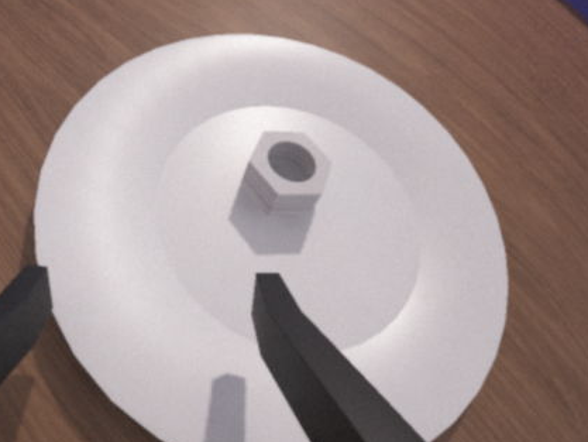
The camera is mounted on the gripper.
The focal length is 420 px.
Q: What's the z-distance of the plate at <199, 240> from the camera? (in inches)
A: About 6.2 inches from the camera.
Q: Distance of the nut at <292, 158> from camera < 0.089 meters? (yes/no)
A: no
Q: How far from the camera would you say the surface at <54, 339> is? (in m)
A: Close to 0.124 meters.
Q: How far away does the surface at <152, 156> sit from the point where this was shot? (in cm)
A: 16.8 centimeters.
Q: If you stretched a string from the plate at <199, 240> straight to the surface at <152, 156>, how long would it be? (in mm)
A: About 43 millimeters, straight-line.
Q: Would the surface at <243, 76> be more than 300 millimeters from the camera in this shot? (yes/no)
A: no
